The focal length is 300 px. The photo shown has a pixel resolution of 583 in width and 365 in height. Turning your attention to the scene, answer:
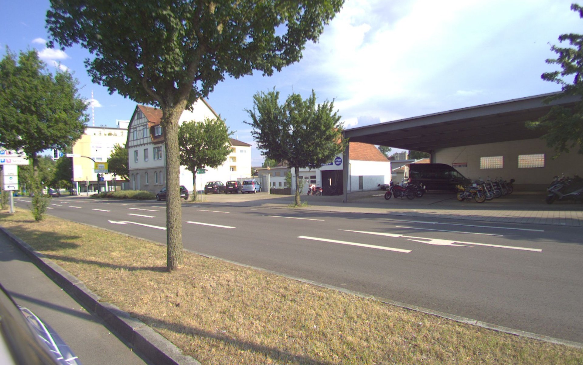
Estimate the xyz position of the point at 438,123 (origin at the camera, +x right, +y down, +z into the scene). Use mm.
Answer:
(8449, -3151, 16868)

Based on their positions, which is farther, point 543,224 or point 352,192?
point 352,192

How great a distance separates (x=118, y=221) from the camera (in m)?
13.2

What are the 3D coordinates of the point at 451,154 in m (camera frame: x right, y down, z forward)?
(18.68, -3.01, 34.44)

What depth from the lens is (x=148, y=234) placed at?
915 cm

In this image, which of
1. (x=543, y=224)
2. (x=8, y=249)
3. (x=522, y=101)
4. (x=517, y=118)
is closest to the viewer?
(x=8, y=249)

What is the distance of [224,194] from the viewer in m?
37.8

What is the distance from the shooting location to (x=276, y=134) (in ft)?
62.9

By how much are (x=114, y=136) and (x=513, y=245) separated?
77907mm

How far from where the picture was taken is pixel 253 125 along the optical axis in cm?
1976

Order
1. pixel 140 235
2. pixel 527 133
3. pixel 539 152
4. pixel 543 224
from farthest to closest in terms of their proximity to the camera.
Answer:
pixel 539 152 > pixel 527 133 > pixel 543 224 > pixel 140 235

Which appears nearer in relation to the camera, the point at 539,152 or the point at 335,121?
the point at 335,121

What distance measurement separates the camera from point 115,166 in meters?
48.8

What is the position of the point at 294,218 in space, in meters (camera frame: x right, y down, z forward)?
(0.31, 1.57, 13.32)

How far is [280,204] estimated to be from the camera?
21.9 m

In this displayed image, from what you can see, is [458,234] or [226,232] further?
[226,232]

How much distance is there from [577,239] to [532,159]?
2774 centimetres

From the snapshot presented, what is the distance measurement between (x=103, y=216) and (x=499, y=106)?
68.3 ft

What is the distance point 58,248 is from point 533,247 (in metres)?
10.4

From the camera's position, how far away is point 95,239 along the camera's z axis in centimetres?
786

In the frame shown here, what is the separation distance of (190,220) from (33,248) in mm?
6851

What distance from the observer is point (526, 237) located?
7.93 metres

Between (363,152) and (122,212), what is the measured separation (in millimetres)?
27456
